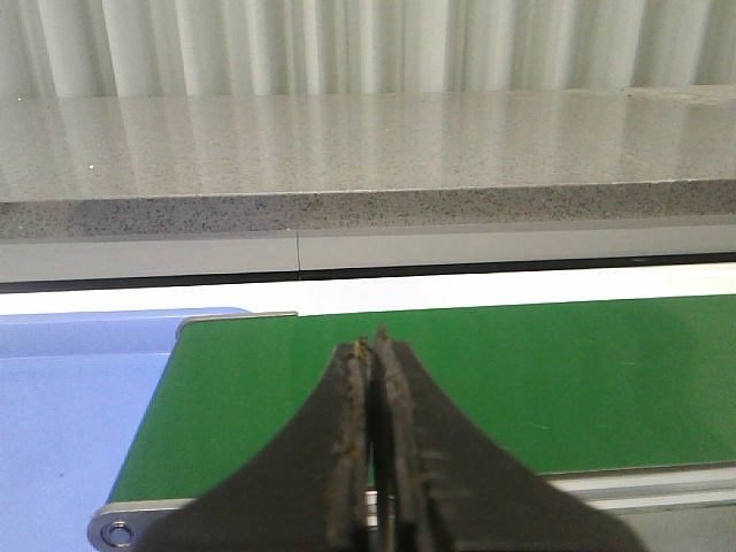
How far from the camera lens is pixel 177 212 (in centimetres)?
54.5

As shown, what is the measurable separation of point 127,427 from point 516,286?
36.6 cm

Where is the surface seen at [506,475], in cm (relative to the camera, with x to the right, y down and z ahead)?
(1.7, 2.8, 7.0)

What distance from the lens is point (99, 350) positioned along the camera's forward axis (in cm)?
45.8

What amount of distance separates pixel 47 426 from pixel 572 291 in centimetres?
45.2

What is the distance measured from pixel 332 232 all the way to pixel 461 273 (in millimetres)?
146

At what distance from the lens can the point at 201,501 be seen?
6.4cm

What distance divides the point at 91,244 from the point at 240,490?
1.842 ft

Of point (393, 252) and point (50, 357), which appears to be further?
point (393, 252)

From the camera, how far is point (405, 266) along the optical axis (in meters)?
0.602

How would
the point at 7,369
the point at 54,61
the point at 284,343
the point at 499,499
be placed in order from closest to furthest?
the point at 499,499
the point at 284,343
the point at 7,369
the point at 54,61

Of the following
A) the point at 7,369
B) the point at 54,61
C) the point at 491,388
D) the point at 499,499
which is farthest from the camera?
the point at 54,61

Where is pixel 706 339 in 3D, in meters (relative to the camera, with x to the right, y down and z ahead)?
(0.209, 0.055, 0.351)

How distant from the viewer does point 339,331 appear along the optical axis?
1.200 ft

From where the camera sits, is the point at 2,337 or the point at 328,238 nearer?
the point at 2,337

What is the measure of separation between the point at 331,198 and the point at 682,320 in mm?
313

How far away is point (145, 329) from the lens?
45.8cm

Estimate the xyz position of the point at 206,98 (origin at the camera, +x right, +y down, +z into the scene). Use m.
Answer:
(-0.303, -0.284, 1.056)

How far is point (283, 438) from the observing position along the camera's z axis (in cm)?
8.1

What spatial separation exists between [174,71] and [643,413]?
1001 millimetres

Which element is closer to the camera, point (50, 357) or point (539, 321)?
point (539, 321)

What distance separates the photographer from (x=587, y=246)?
60.5cm

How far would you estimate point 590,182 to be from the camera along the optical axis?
56.5cm
